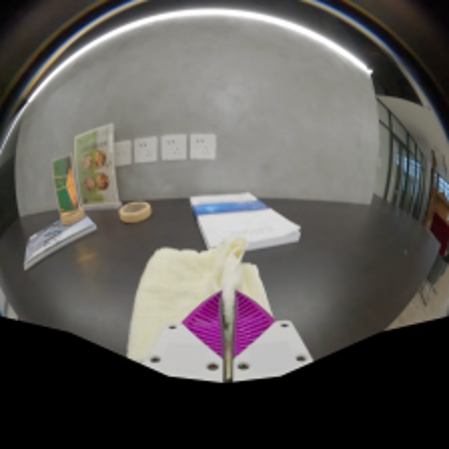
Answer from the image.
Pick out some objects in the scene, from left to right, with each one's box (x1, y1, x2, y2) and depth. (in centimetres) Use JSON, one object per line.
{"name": "framed food sign", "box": [74, 124, 122, 210], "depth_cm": 50.5}
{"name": "white wall socket", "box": [114, 140, 132, 166], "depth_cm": 51.4}
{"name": "tape roll", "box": [118, 202, 152, 222], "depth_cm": 49.1}
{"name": "white wall socket", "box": [134, 136, 158, 164], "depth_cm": 52.7}
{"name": "white wall socket", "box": [162, 134, 186, 160], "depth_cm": 54.0}
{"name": "white blue book", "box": [190, 192, 301, 251], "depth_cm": 45.4}
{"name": "white wall socket", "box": [190, 134, 216, 160], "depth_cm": 55.4}

